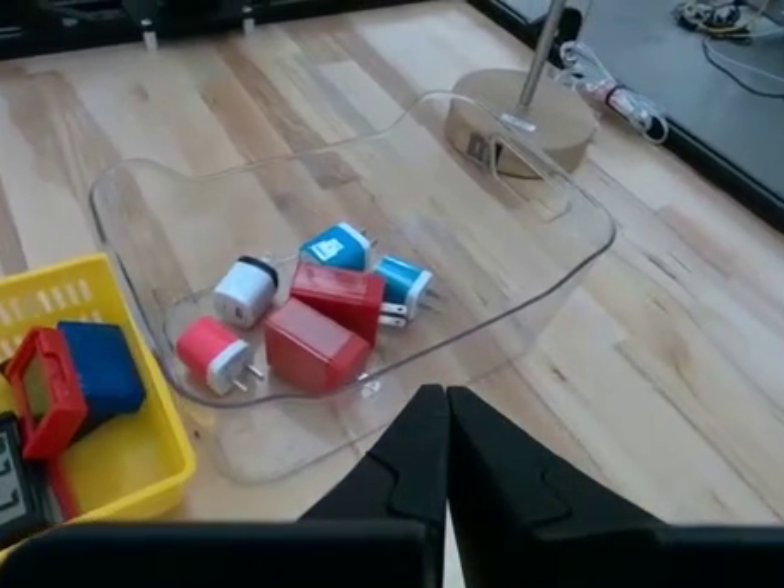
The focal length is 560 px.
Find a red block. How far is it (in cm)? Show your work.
Location: (317, 352)
Endpoints: (265, 324), (356, 378)
Size in the image = √((356 - 265)² + (378 - 324)²) = 106 px
True size ≈ 5.9 cm
Depth = focal length × true size / size in the image = 560 × 5.9 / 106 = 31.2 cm
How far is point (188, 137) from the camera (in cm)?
49.8
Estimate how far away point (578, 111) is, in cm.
54.9
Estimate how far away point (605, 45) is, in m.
3.04
